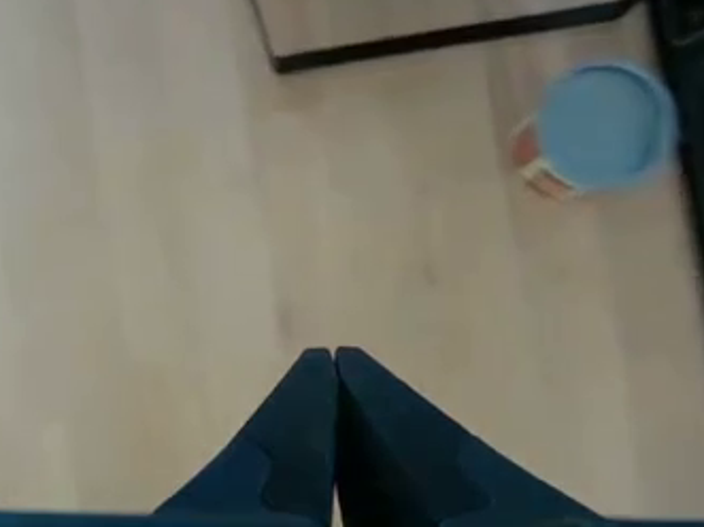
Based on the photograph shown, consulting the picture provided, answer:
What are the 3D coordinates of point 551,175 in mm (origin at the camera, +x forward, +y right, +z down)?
(367, 100, -45)

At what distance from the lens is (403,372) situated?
16.04 inches

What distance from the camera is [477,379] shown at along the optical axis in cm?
40.8

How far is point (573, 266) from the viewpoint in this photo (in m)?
0.41

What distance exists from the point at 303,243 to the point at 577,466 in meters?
0.20

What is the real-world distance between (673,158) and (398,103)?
15.8cm

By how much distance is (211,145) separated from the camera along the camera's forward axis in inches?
16.18

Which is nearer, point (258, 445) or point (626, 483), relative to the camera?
point (258, 445)

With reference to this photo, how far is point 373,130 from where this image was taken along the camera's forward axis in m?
0.41

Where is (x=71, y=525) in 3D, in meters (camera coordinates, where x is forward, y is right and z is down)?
(0.034, -0.014, 0.013)

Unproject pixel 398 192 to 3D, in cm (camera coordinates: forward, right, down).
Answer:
(41.1, 2.6, -4.2)

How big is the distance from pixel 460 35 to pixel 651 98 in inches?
4.46

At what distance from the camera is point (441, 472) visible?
68 mm

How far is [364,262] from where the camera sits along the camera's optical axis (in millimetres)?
409

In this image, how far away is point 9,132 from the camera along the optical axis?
0.41m

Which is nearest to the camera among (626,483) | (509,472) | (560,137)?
(509,472)

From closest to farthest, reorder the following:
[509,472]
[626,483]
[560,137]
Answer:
[509,472], [560,137], [626,483]

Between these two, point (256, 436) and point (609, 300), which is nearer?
point (256, 436)

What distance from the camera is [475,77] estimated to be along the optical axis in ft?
1.36

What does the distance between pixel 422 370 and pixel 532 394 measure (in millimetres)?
63

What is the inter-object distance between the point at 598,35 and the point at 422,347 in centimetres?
20.8

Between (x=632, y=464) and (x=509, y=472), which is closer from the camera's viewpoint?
(x=509, y=472)

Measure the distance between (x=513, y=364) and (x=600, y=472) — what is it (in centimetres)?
7.7
